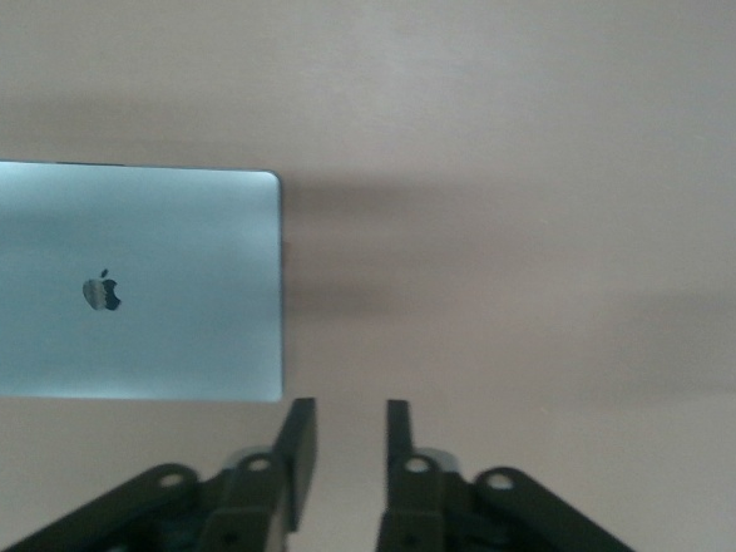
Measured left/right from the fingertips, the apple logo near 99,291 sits 232 mm left.
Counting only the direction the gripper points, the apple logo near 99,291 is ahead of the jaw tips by 253 mm.
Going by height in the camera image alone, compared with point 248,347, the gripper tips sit lower.
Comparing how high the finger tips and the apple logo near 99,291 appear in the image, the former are lower.
